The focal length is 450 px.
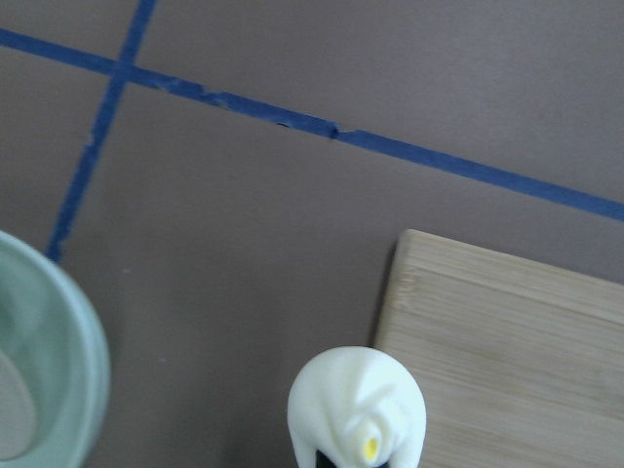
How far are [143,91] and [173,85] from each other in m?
0.02

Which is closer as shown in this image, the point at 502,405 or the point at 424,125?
the point at 502,405

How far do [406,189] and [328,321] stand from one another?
84mm

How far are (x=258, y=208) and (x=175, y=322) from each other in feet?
0.24

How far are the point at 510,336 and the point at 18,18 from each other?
326mm

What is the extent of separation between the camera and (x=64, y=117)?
25.0 centimetres

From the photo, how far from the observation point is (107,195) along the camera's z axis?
244 millimetres

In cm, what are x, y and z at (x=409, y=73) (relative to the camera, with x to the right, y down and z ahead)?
(5.6, -9.2, 25.9)

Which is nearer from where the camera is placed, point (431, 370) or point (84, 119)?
point (431, 370)

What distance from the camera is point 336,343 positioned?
0.781ft

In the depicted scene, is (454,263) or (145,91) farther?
(145,91)

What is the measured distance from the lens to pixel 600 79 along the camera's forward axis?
0.26 meters

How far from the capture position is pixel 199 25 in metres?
0.26

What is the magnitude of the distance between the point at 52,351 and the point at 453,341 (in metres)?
0.20

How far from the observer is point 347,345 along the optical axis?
23.8cm

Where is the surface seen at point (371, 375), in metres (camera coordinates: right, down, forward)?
(0.022, 0.052, 0.163)

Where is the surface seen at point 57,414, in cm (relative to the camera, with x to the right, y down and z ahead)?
(-13.0, 9.3, 22.7)

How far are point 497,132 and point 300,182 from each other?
11.7cm

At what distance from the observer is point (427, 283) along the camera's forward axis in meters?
0.23

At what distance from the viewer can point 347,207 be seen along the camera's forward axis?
247mm

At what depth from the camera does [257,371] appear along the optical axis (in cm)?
23.4
